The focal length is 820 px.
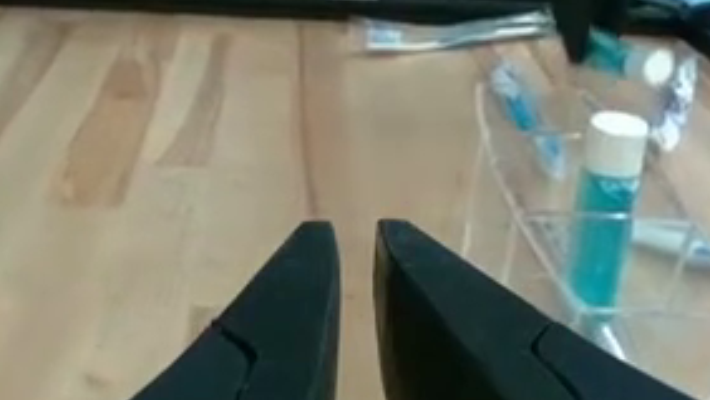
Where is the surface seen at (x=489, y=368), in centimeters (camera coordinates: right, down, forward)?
(1.1, 1.4, 7.1)

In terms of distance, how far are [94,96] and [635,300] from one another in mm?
359

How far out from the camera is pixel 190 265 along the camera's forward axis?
38.9 cm

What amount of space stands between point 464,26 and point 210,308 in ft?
1.43

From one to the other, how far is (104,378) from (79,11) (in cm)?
46.3

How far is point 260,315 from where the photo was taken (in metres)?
0.08

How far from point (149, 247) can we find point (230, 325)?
33.4 centimetres

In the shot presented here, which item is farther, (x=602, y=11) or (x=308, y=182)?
(x=602, y=11)

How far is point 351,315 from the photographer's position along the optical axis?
370 millimetres

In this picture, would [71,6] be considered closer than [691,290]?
No

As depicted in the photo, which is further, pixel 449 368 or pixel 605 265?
pixel 605 265

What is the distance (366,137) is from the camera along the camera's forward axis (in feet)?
1.72

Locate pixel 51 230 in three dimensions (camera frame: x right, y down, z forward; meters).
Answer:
(-0.152, 0.015, 0.402)

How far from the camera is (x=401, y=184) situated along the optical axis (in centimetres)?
47.6

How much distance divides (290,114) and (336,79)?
0.242 ft

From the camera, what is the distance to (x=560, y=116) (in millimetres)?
575

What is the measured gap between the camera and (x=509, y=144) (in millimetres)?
528

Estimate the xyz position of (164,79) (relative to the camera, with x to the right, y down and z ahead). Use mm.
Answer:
(-138, -87, 580)

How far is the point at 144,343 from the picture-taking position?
1.113 feet

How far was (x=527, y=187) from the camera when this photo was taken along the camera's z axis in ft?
1.60

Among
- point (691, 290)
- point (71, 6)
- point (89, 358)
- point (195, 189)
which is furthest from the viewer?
point (71, 6)

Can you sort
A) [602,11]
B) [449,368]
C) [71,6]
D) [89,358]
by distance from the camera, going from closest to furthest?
[449,368] → [89,358] → [602,11] → [71,6]

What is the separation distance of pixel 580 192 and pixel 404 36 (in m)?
0.35
